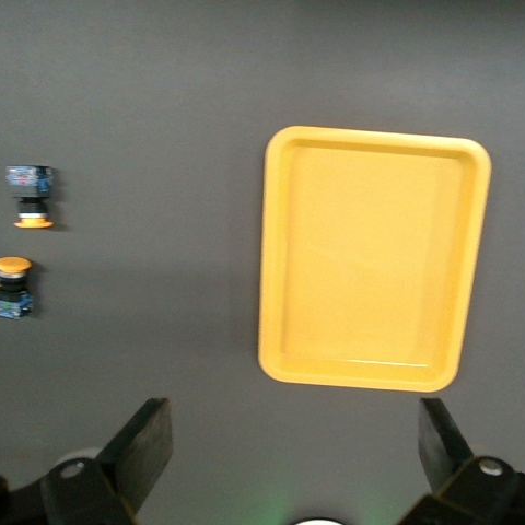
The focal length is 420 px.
Q1. how wide the yellow tray is?
A1. 267 millimetres

Q2. Where along the depth axis is the yellow tray, counting from the camera?
A2. 555 millimetres

